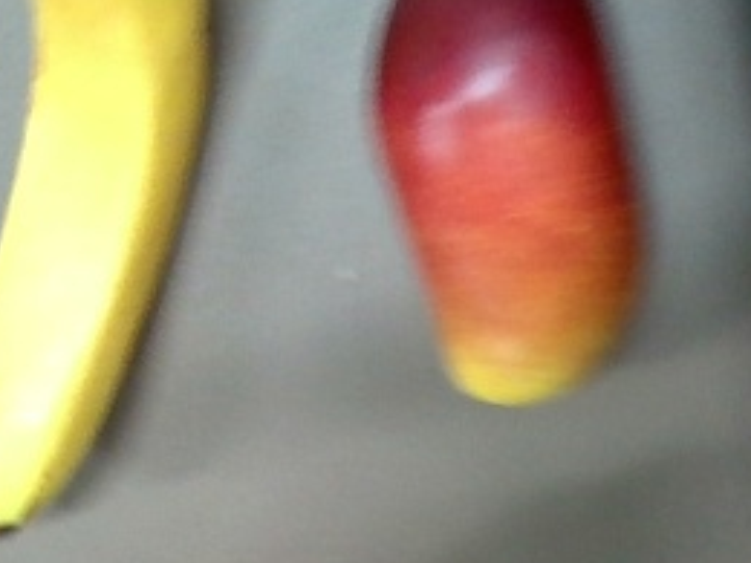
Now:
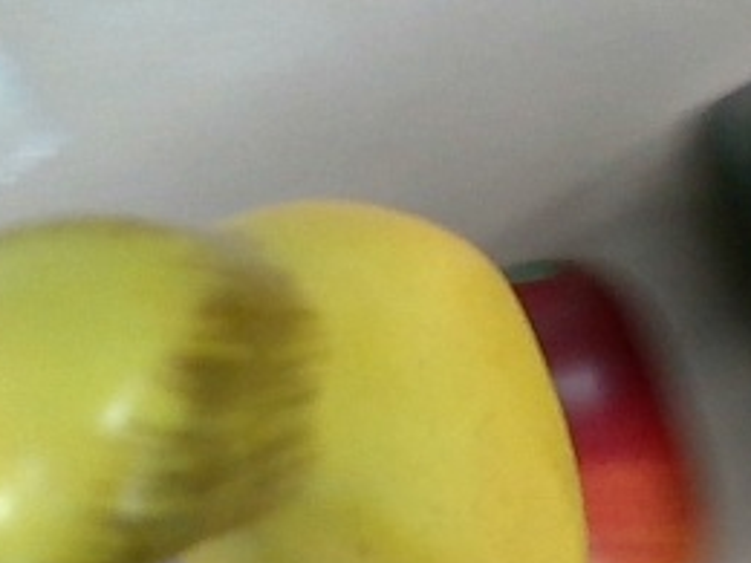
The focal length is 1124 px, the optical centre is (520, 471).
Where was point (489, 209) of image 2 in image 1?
out of view
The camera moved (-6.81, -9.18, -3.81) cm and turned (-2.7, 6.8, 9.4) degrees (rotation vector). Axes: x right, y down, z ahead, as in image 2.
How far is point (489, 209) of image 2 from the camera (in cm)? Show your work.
Same point in image 1: out of view, so can't triangulate
Estimated depth ≈ 31.7 cm
